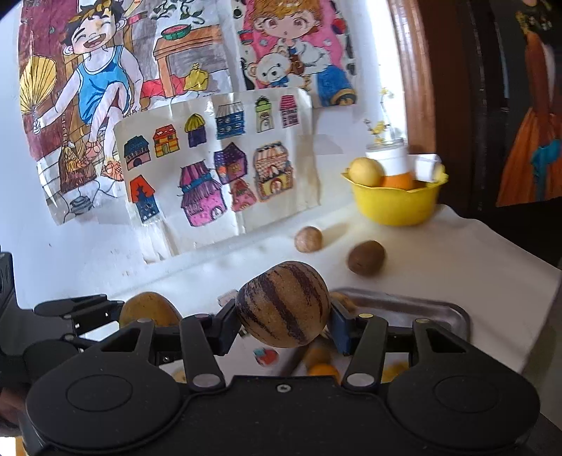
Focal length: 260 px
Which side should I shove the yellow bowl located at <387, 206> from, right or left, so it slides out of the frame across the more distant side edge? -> right
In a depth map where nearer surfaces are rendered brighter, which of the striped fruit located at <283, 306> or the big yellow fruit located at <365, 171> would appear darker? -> the big yellow fruit
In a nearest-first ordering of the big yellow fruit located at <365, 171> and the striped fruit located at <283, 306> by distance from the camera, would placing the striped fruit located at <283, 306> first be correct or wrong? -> correct
